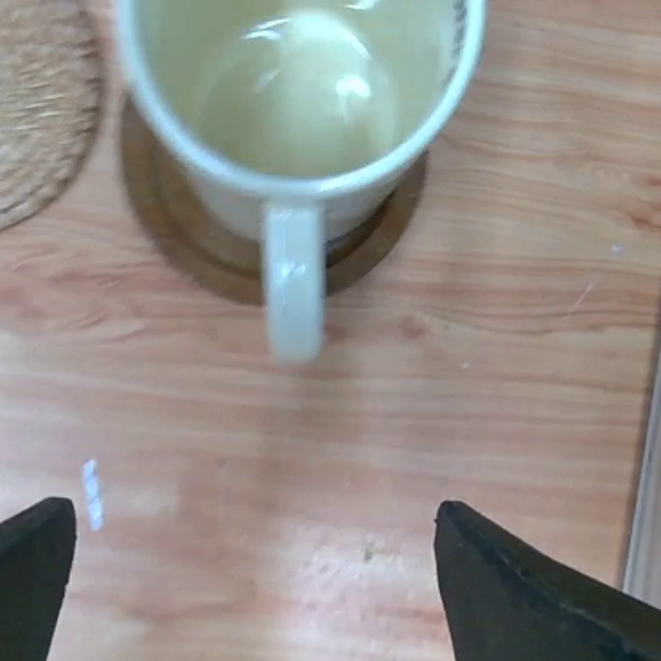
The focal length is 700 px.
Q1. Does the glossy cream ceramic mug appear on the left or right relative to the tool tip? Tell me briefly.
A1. Right.

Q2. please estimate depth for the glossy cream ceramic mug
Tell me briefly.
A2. About 25.2 cm from the camera.

